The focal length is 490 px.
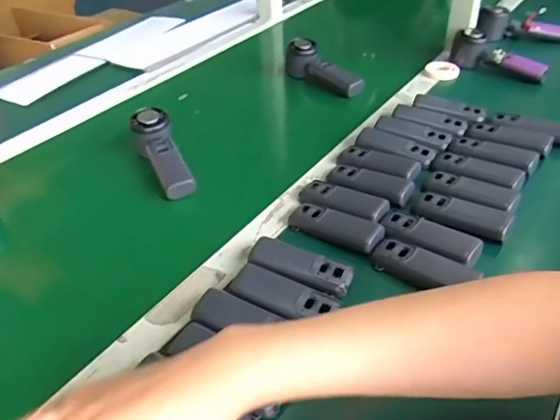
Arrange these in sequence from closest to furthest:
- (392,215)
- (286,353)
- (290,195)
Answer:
(286,353) < (392,215) < (290,195)

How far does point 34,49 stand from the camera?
1.101 metres

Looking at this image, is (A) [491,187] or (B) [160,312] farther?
(A) [491,187]

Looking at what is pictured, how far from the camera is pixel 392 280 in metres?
0.503

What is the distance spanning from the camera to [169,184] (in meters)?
0.621

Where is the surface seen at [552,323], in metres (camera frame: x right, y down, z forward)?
(0.153, 0.064, 0.286)

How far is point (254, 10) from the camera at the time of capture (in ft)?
3.780

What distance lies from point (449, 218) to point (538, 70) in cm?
43.5

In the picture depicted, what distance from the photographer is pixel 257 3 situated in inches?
44.61

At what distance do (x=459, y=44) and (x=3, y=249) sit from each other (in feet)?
2.616

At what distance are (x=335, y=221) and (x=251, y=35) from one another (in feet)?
2.211

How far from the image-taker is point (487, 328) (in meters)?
0.293

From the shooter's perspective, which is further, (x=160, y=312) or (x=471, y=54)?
(x=471, y=54)

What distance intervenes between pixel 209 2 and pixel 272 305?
1.123 meters

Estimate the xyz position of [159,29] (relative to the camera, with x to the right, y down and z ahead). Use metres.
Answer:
(-0.275, -0.412, 1.109)

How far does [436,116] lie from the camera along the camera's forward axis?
727 millimetres

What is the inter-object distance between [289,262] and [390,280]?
4.07 inches

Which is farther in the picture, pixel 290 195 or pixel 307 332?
pixel 290 195

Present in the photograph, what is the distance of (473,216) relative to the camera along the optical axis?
551 millimetres

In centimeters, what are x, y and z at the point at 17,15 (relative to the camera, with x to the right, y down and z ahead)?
(-74.7, -55.4, 136.7)

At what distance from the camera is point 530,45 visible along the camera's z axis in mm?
959

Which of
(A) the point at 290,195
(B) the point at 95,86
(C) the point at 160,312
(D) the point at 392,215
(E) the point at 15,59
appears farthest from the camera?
(E) the point at 15,59

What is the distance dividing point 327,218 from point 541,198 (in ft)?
1.877
